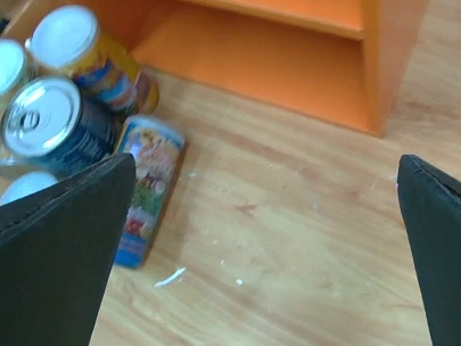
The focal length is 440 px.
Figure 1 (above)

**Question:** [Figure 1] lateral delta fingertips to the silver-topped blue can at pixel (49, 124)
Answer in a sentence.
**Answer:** I'd say 8.5 inches left.

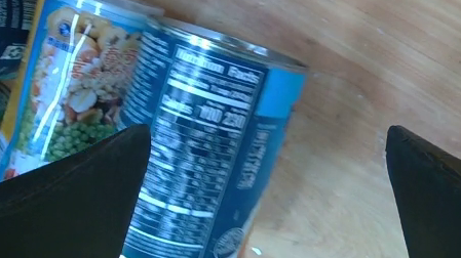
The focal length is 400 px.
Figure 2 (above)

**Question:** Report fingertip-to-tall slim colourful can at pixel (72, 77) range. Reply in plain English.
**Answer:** About 4.3 inches from the tall slim colourful can at pixel (72, 77).

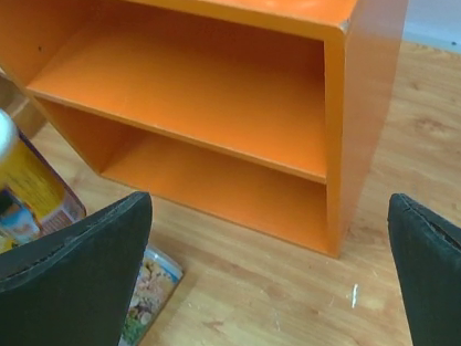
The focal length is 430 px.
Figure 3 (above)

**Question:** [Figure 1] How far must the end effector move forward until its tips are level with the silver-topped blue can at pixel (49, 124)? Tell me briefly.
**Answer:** 7.0 inches along the approach axis.

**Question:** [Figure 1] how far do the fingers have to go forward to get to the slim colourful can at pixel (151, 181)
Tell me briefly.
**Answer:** 5.8 inches forward.

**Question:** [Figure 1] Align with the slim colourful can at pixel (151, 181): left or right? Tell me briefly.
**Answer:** Hmm, left.

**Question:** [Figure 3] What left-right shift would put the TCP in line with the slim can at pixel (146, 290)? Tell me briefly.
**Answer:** Approximately 5.5 inches left.

